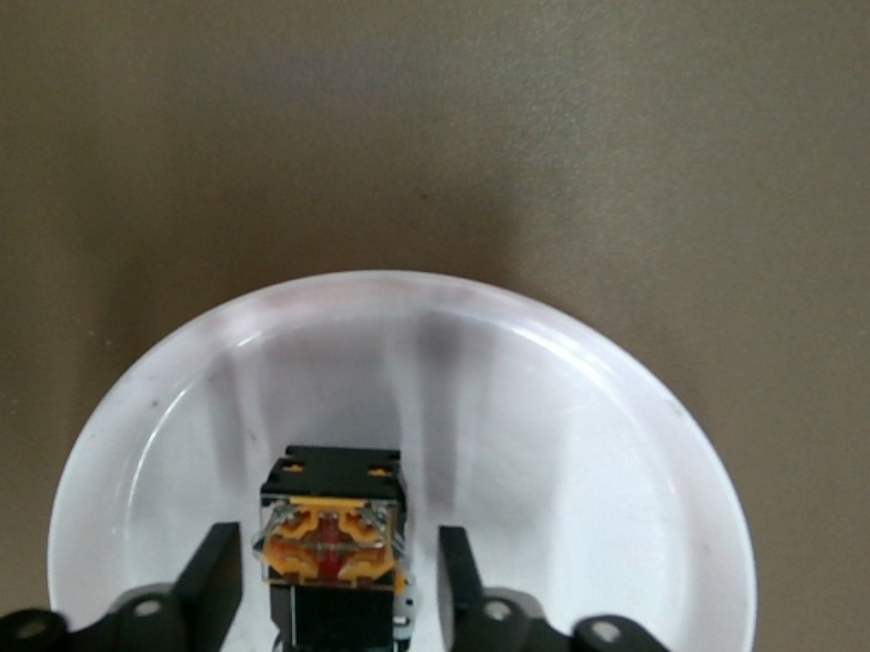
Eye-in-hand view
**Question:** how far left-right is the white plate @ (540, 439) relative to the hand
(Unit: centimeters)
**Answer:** right: 5.2 cm

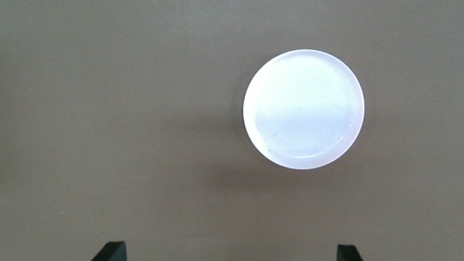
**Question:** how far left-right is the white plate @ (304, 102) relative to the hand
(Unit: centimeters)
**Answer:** right: 8.6 cm

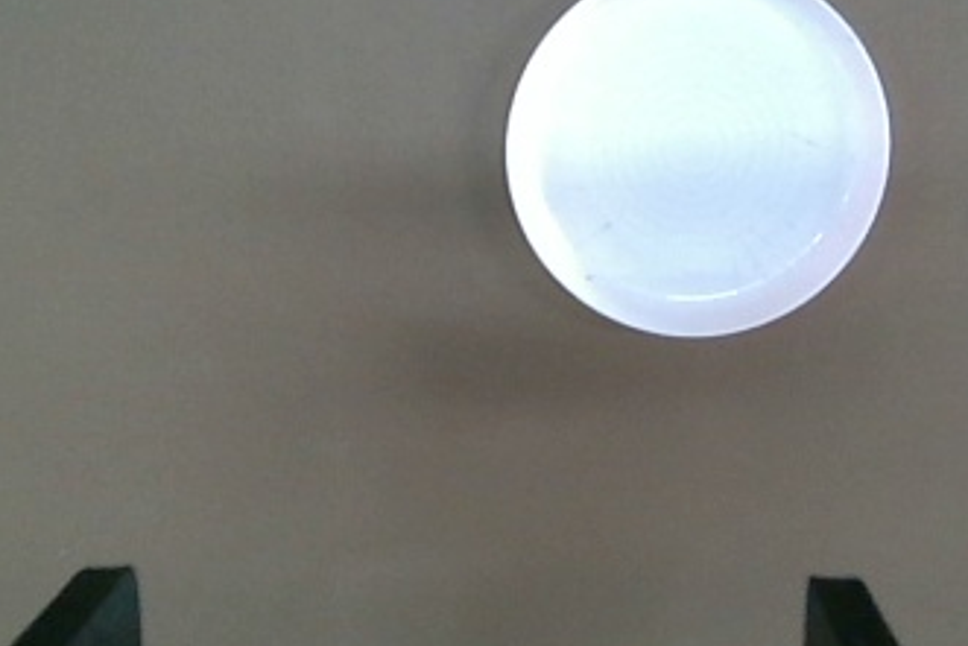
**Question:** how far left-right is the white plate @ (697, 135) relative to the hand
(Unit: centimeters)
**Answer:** right: 8.3 cm

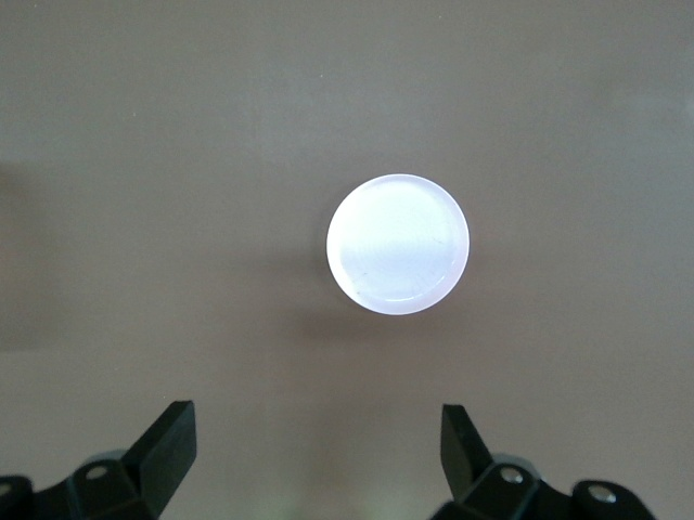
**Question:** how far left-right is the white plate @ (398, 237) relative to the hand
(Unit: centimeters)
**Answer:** right: 7.9 cm

